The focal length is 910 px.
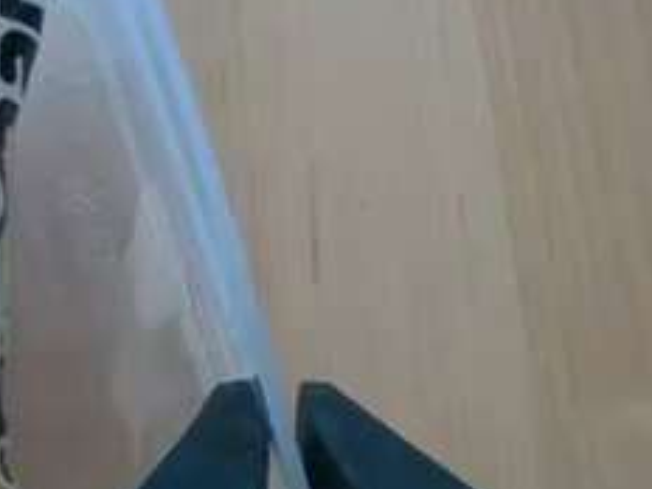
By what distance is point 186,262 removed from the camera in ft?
0.549

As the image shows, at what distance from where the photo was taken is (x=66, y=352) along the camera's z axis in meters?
0.164

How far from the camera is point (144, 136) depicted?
173 mm

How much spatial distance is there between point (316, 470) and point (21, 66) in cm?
6.2

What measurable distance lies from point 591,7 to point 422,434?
87mm

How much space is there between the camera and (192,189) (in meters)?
0.171

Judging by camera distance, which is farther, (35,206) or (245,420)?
(35,206)

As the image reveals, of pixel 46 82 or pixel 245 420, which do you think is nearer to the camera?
pixel 245 420

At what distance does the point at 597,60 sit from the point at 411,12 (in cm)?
3.6

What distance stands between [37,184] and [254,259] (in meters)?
0.045

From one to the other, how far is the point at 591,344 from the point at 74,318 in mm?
92

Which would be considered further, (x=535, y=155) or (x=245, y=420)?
(x=535, y=155)

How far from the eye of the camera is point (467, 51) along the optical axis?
0.180 metres

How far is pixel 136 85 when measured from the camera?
0.574 feet

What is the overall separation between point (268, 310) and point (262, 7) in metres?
0.061

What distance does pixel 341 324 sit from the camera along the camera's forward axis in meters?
0.166

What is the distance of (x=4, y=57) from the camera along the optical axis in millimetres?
108

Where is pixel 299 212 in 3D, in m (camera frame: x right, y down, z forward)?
(-0.006, -0.006, 0.171)

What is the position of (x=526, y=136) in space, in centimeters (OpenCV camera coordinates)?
(3.6, -2.0, 17.6)

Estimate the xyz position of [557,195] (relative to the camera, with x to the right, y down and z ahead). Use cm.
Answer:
(4.1, -0.9, 17.3)

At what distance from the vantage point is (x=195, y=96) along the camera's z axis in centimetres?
17.6
